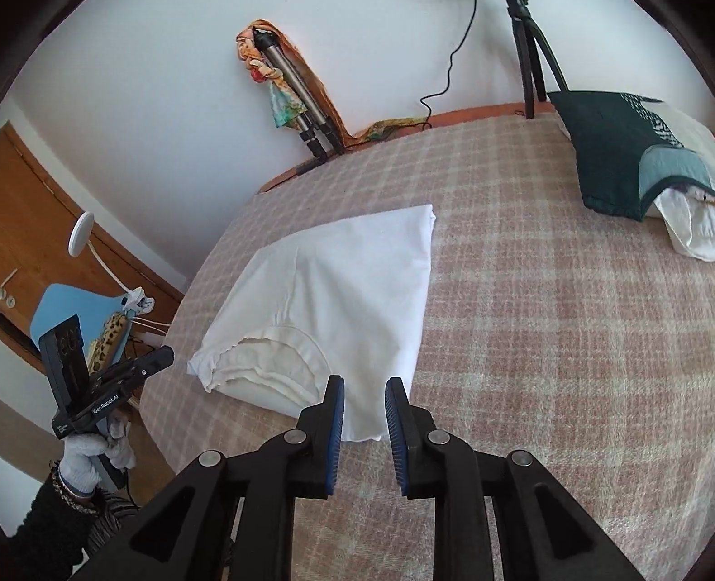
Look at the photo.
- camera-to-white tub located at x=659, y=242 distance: no white tub in view
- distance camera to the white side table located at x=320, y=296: no white side table visible
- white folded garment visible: yes
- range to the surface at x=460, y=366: 0.159m
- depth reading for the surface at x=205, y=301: 0.430m
